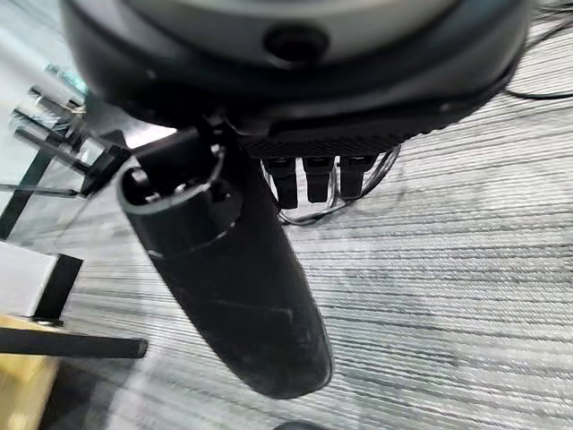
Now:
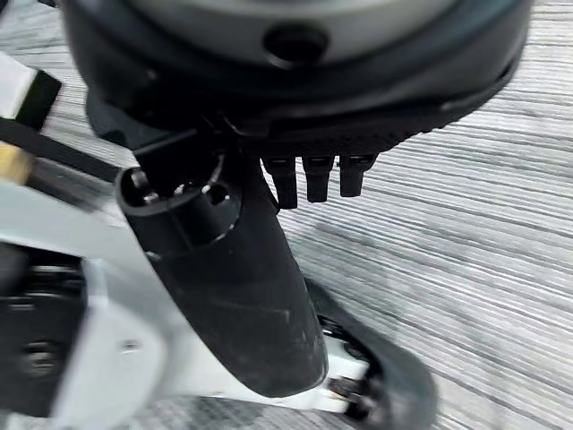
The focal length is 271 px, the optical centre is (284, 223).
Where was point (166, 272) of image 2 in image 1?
on the gripper
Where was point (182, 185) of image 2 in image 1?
on the gripper
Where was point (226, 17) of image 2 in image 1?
on the gripper
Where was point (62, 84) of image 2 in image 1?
[80, 263]
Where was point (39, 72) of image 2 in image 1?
[59, 258]
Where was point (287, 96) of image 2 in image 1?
on the gripper
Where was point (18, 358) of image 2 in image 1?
out of view
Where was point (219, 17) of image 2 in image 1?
on the gripper
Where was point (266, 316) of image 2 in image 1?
on the gripper
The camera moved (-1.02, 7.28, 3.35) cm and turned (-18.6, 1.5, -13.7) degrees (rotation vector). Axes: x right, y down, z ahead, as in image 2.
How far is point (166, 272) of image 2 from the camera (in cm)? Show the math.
In image 1: it moves with the camera, so can't triangulate
Depth by eye ≈ 6.8 cm
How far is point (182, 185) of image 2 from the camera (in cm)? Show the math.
In image 1: it moves with the camera, so can't triangulate
Depth by eye ≈ 6.9 cm
